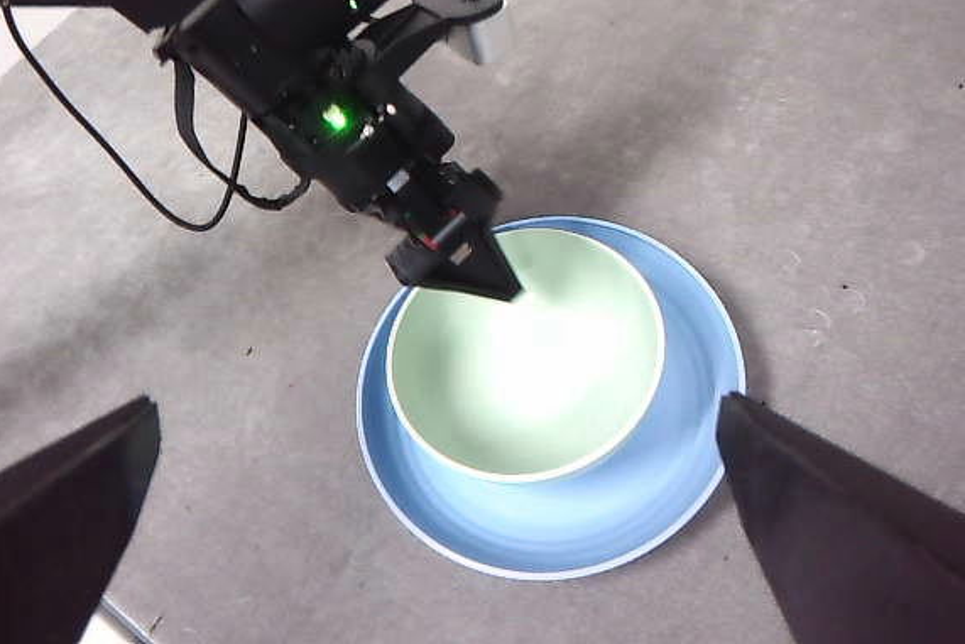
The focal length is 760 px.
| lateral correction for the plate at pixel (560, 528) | 6 cm to the right |
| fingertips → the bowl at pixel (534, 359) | 31 cm |
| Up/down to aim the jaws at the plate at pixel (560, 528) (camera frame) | Down |
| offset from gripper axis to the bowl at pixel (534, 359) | 5 cm to the right; 14 cm down |
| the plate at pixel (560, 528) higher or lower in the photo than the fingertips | Lower |
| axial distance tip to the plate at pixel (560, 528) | 19 cm |
